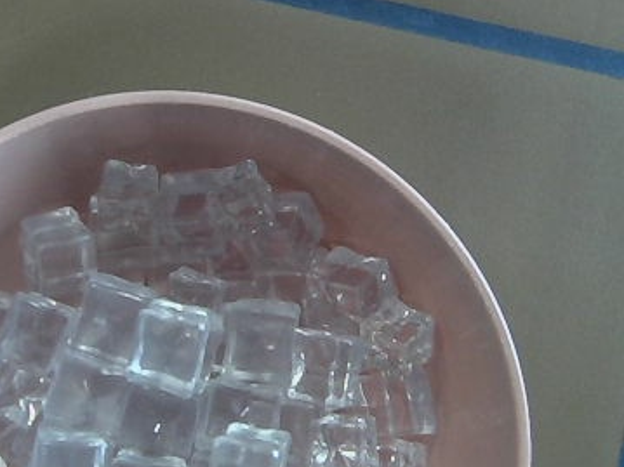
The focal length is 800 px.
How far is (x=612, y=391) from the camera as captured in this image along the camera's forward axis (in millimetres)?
335

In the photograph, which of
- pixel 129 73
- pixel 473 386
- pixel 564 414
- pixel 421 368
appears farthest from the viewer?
pixel 564 414

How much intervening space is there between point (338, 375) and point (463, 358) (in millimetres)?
43

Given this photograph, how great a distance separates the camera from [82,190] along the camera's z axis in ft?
0.88

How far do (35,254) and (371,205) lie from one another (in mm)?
115

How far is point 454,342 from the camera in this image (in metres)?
0.26

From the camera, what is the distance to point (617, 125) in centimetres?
32.9

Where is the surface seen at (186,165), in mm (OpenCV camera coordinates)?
(-41, -22, 263)

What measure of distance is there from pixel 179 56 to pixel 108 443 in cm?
15.0

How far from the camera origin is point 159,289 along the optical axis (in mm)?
276

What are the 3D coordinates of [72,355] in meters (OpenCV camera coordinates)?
(-0.076, 0.039, 0.251)

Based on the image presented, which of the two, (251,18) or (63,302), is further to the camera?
(251,18)

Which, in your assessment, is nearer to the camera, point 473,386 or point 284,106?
point 473,386

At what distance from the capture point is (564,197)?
0.33 m

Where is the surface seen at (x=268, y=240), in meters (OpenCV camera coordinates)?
(-0.015, 0.002, 0.275)

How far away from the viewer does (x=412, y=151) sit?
0.32 meters

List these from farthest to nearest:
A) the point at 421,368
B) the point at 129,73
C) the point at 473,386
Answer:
the point at 129,73
the point at 421,368
the point at 473,386

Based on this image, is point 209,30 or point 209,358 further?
point 209,30

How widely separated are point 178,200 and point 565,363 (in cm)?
17.1

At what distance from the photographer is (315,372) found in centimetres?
27.0

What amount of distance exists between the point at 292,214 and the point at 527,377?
126 mm

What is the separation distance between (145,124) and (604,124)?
0.623 feet

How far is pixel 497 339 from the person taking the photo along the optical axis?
230mm
